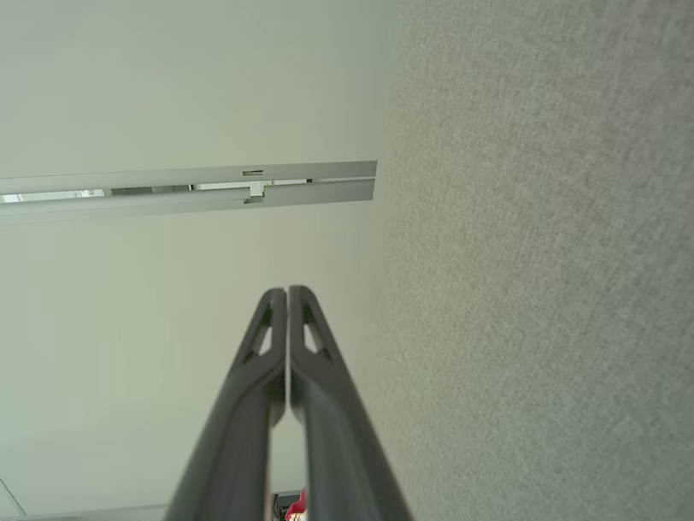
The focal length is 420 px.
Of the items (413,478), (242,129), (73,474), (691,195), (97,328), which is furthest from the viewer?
(73,474)

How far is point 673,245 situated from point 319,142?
0.641 m

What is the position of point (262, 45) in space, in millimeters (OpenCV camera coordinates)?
(-128, -329, 634)

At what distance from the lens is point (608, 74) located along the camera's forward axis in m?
0.161

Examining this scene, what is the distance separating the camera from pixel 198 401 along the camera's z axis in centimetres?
100.9

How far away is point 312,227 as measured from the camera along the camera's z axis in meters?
0.821

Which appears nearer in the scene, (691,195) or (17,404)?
(691,195)

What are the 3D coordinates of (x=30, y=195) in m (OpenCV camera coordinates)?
(-0.567, -0.119, 0.672)

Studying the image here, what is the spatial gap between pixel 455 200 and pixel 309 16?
0.505 metres

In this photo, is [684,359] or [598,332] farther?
[598,332]

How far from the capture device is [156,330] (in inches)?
34.37

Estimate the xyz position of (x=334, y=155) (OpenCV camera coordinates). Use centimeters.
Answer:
(-2.3, -18.5, 75.3)

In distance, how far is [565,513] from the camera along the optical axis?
0.632 feet

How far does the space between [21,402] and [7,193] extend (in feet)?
1.839

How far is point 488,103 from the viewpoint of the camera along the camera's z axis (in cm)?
22.8

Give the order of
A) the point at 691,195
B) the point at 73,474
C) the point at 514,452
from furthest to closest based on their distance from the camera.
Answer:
the point at 73,474 > the point at 514,452 > the point at 691,195

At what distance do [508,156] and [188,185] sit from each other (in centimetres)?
63.7

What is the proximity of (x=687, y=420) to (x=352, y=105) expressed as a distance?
65.5 cm

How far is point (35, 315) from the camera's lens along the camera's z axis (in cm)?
79.0

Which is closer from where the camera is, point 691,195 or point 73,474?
point 691,195

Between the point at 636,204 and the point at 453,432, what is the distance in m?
0.180

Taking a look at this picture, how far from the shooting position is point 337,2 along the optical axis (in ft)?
2.059

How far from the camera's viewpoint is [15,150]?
629 mm
